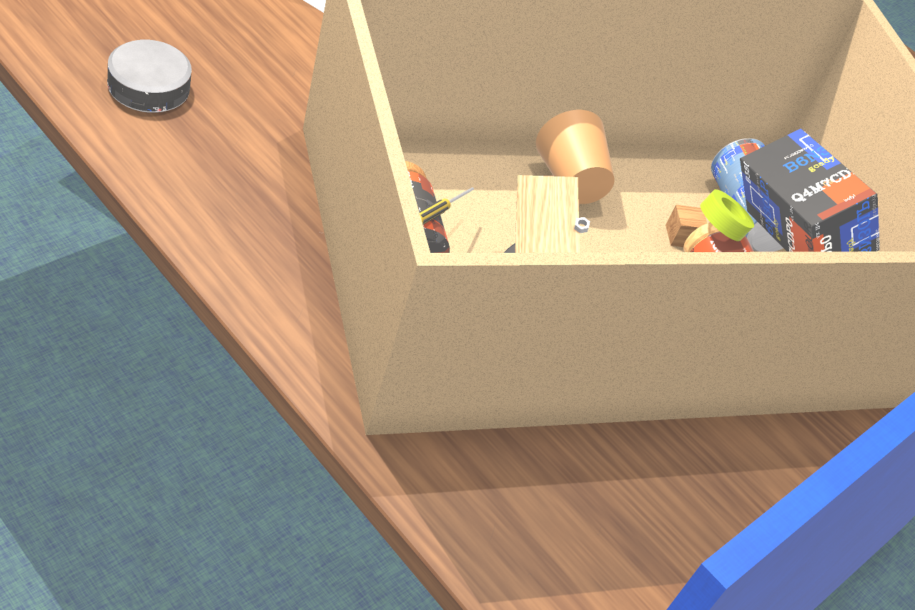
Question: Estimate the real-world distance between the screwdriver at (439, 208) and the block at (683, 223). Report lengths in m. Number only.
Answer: 0.30

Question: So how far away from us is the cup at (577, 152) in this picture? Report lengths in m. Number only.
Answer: 1.27

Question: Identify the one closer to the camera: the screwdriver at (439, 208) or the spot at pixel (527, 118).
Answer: screwdriver at (439, 208)

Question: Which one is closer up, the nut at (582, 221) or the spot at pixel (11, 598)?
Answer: nut at (582, 221)

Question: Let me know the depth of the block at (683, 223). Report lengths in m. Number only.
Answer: 1.29

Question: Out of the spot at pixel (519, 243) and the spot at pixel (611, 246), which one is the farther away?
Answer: spot at pixel (611, 246)

